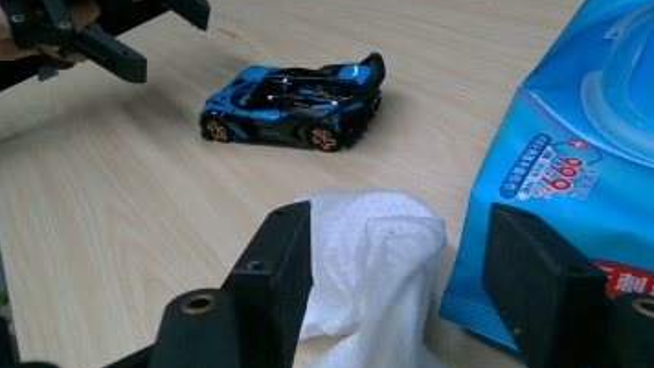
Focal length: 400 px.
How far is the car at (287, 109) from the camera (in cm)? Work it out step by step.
Actual size ≈ 13.1 cm
Endpoints: (200, 120), (379, 99)
Size in pixels = sqrt((379 - 200)^2 + (120 - 99)^2) = 180 px
Depth = focal length * actual size / size in pixels = 400 * 13.1 / 180 = 29.1 cm
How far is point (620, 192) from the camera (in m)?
0.122
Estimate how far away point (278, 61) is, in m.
0.371
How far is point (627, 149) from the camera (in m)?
0.134
